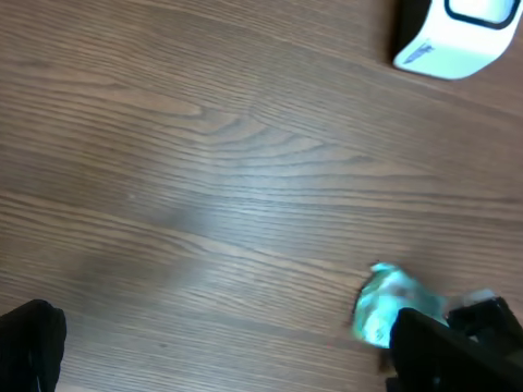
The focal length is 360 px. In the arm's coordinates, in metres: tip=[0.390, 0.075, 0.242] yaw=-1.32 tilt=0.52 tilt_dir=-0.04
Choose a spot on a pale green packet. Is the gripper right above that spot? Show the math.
Pale green packet: at (392, 292)
Where the gripper would land: (180, 241)
Offset right in the picture ~ 0.212 m
Offset up in the picture ~ -0.050 m
Picture right, in the arm's axes = (cos(yaw), sin(yaw)) = (cos(-1.32), sin(-1.32)) = (0.248, -0.969)
Picture up, in the arm's axes = (-sin(yaw), cos(yaw)) = (0.969, 0.248)
Move = offset right * picture right + offset up * picture up = 0.212 * (0.248, -0.969) + (-0.050) * (0.969, 0.248) = (0.004, -0.218) m
Goal = tip + move = (0.390, 0.075) + (0.004, -0.218) = (0.394, -0.143) m
Distance to move = sqrt(0.004**2 + (-0.218)**2) = 0.218 m
Lined up (within 0.02 m)? 0.218 >= 0.02, so no
